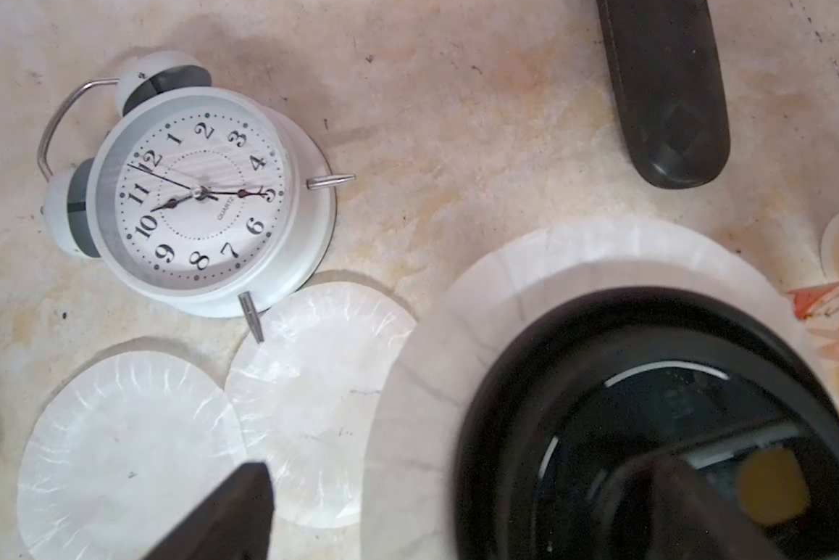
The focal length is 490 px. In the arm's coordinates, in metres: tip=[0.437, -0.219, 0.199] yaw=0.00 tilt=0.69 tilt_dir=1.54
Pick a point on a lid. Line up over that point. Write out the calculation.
Lid: at (644, 331)
Going straight down, the gripper lands at: (459, 485)
Gap right in the picture ≈ 0.036 m
Gap up in the picture ≈ 0.028 m
Picture right, in the arm's axes = (cos(yaw), sin(yaw)) = (cos(0.00), sin(0.00)) = (1.000, 0.000)
Picture up, in the arm's axes = (-sin(yaw), cos(yaw)) = (0.000, 1.000)
Move = gap right × picture right + gap up × picture up = 0.036 × (1.000, 0.000) + 0.028 × (0.000, 1.000) = (0.036, 0.028) m
Goal = tip + move = (0.437, -0.219) + (0.036, 0.028) = (0.473, -0.191) m
Length of the move = √(0.036² + 0.028²) = 0.046 m
Lined up to begin with (within 0.02 m)? 0.046 ≥ 0.02, so no
